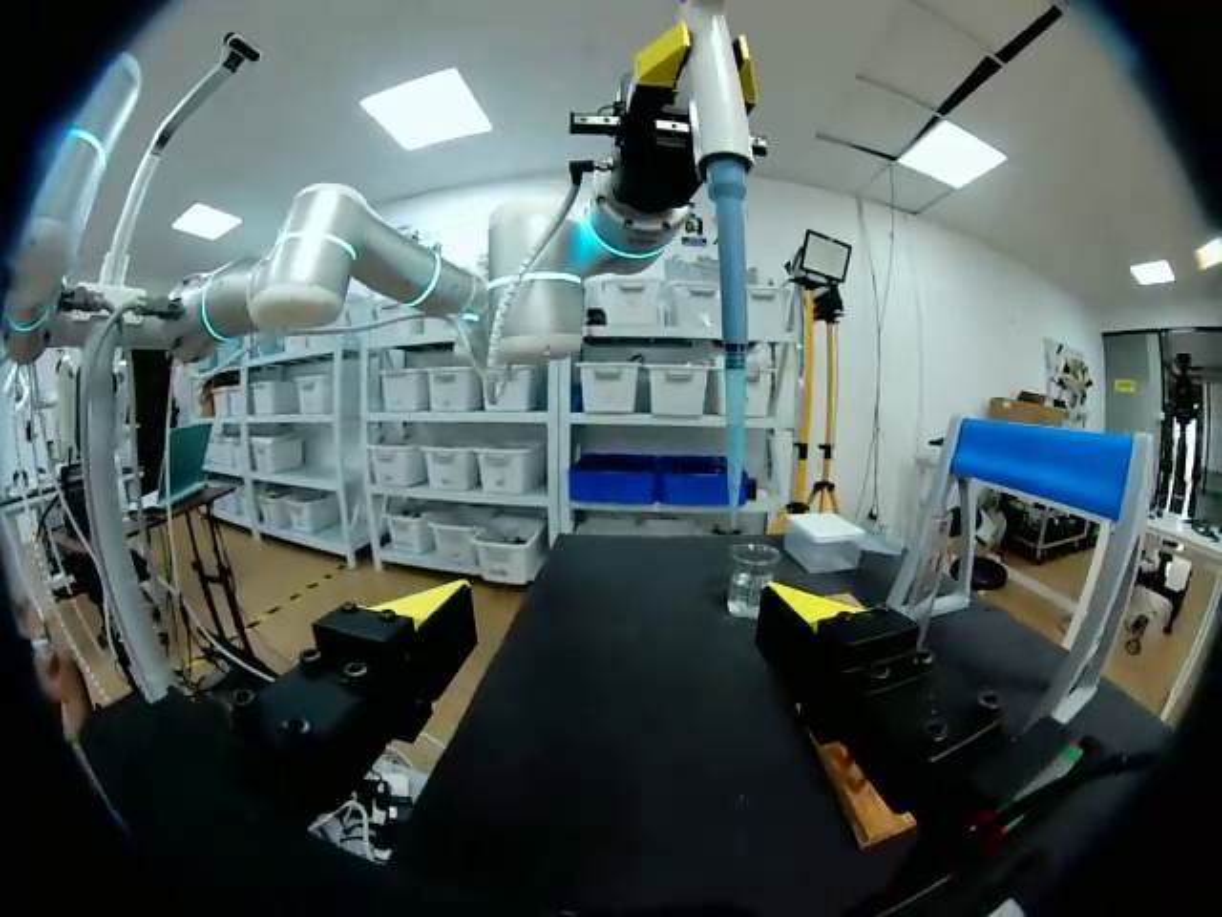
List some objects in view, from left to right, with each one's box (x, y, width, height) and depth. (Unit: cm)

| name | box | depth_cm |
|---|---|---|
| white storage bin | [281, 491, 59, 42] | 214.8 |
| white storage bin | [296, 374, 38, 41] | 196.9 |
| white storage bin | [370, 445, 56, 42] | 198.1 |
| white storage bin | [380, 369, 50, 44] | 201.8 |
| white storage bin | [420, 447, 57, 44] | 198.7 |
| white storage bin | [426, 367, 57, 44] | 199.8 |
| white storage bin | [474, 516, 70, 69] | 184.3 |
| white storage bin | [475, 445, 69, 48] | 196.0 |
| white storage bin | [487, 367, 51, 44] | 196.9 |
| blue storage bin | [569, 453, 90, 51] | 188.1 |
| white storage bin | [579, 363, 63, 50] | 184.8 |
| white storage bin | [586, 277, 77, 50] | 184.0 |
| white storage bin | [649, 365, 61, 51] | 180.4 |
| blue storage bin | [661, 457, 87, 49] | 184.0 |
| white plastic box | [783, 514, 82, 59] | 57.5 |

